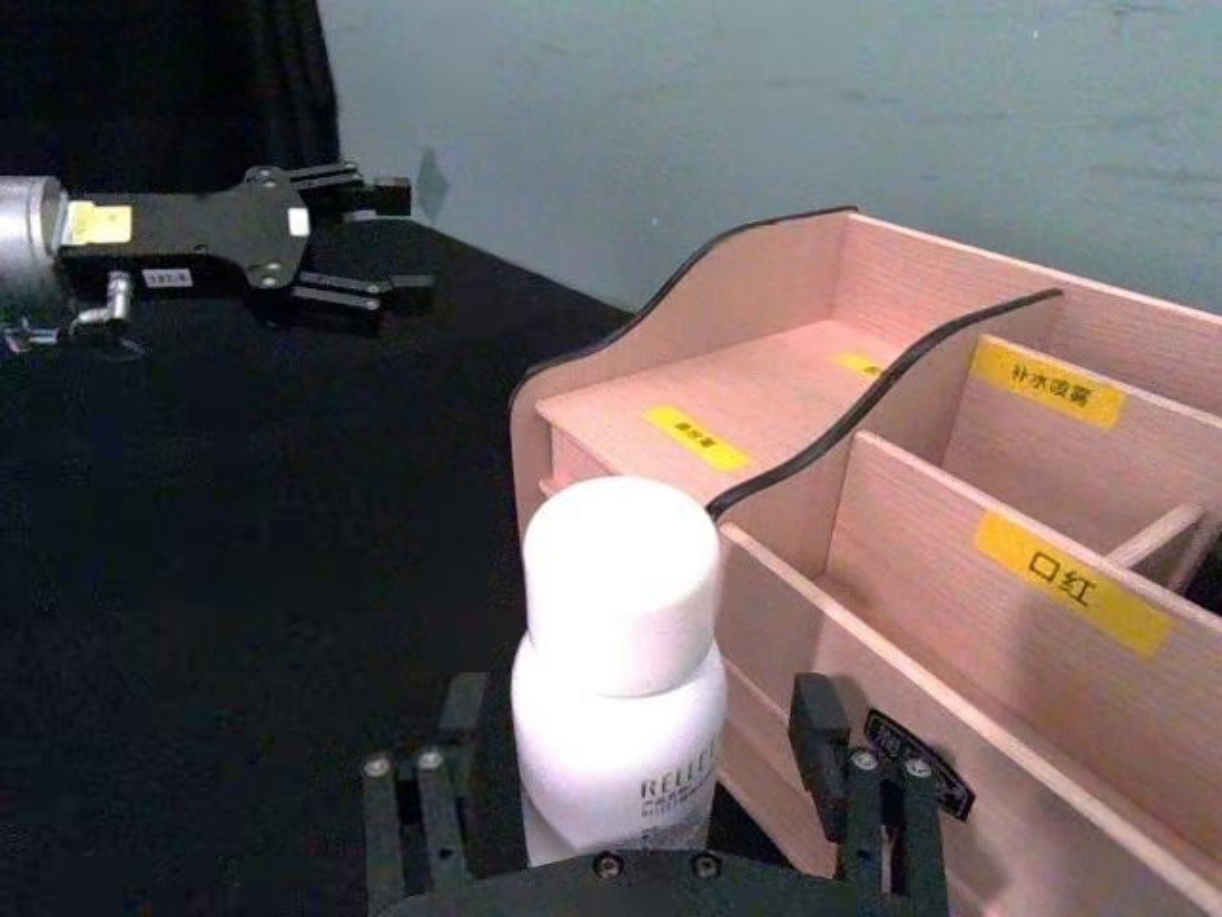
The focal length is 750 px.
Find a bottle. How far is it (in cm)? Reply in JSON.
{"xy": [617, 667], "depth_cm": 12.8}
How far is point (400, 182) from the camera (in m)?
0.382
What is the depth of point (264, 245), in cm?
32.5
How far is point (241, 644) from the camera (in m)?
0.302
